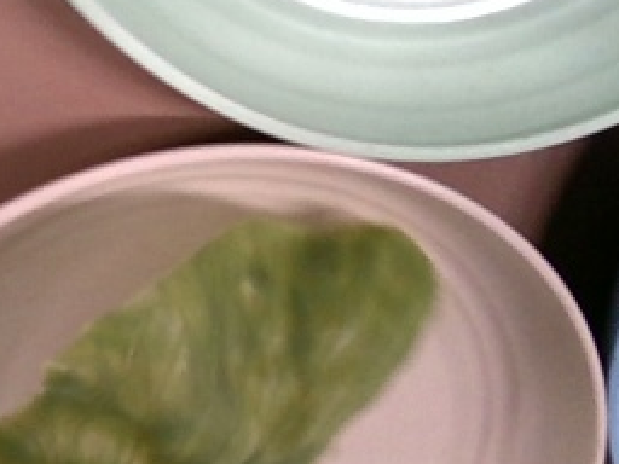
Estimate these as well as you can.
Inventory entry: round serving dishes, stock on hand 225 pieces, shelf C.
The point at (240, 182): more than 10 centimeters from the lens or not? True or false?
=> True
how about the point at (571, 242), is it farther than 10 centimeters from the camera
True or false?
=> True
Need the closer of the beige plate @ (501, 457) and the lettuce @ (197, 397) to the camera. Reply in plain English.
=> The lettuce is nearer the lens.
Along the viewing direction, how far away is the point at (180, 122)? Round it. Reply in plain English.
=> About 20 centimeters.
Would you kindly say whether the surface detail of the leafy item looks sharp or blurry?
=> Somewhat blurry
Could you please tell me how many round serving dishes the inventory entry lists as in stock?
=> 225 pieces
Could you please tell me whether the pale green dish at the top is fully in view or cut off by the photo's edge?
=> Cut off by the edge
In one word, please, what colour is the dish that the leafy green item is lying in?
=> Pink
